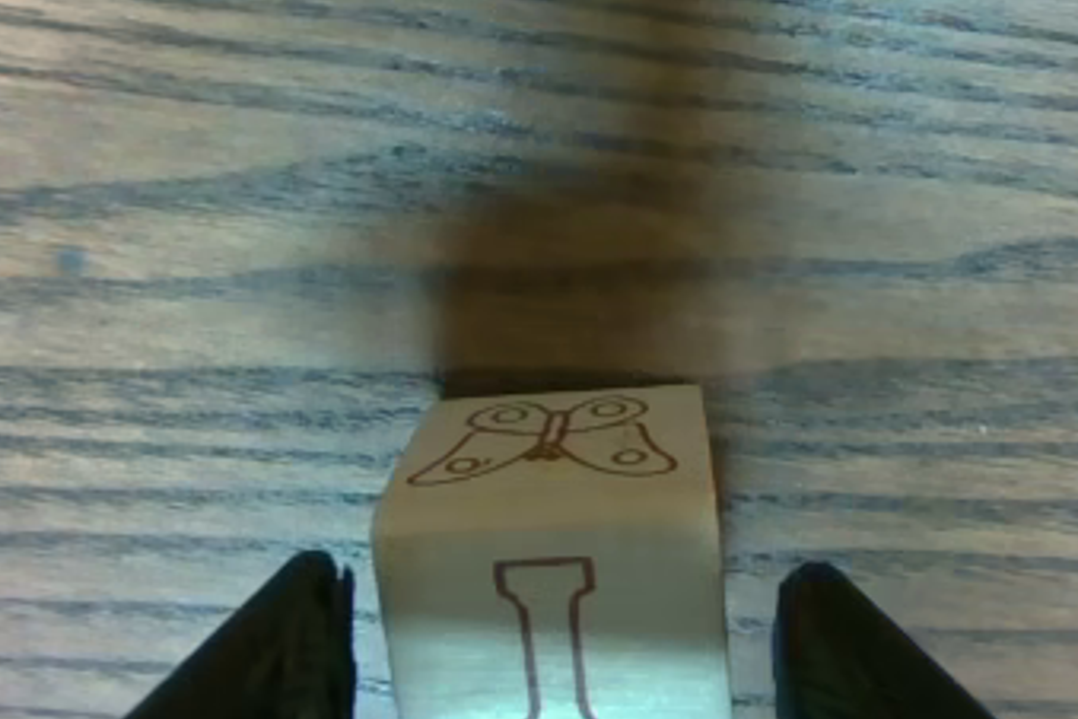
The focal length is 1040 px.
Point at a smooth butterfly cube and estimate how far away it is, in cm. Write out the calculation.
Pixel: (545, 529)
Opposite edges: (383, 606), (723, 584)
Apparent size = √((723 − 383)² + (606 − 584)²) = 341 px
Physical size ≈ 2.9 cm
Depth = focal length × physical size / apparent size = 1040 × 2.9 / 341 = 8.8 cm
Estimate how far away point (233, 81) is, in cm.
11.0
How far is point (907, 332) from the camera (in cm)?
11.3
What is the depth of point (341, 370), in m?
0.117
